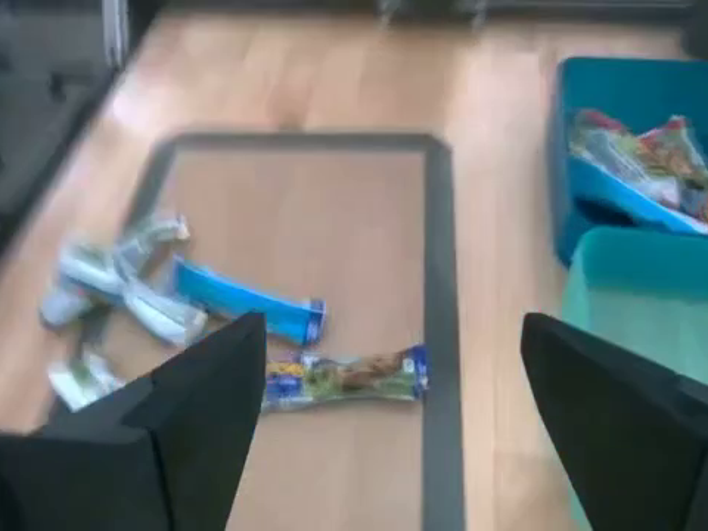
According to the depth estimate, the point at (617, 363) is 7.8 cm from the camera.
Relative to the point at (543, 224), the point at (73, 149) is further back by 8.8 cm.
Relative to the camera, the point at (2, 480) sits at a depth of 3.7 cm.
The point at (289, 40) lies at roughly 56.3 cm from the camera.
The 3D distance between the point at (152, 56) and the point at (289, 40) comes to 16.8 cm.
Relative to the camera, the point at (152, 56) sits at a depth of 56.7 cm.
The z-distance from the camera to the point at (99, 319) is 37.7 cm.
